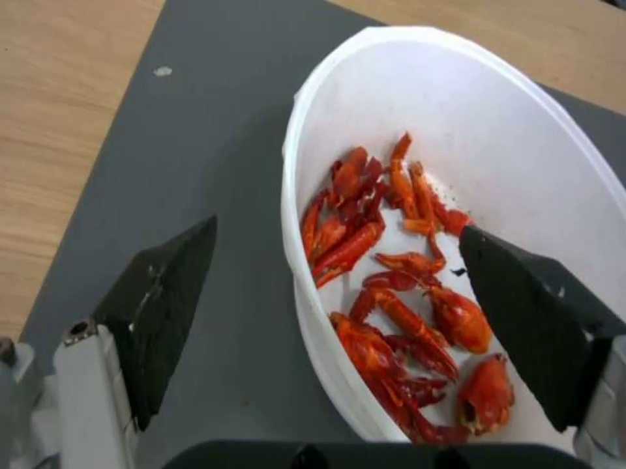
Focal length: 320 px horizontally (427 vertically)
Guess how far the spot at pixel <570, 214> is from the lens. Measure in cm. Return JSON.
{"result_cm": 22.9}
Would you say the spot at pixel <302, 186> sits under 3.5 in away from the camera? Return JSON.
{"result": false}
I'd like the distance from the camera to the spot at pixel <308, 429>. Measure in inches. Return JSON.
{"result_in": 8.1}
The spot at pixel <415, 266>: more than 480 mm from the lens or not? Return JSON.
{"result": false}
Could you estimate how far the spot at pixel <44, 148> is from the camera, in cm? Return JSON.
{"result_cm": 23.4}
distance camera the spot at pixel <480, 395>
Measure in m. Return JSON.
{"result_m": 0.211}
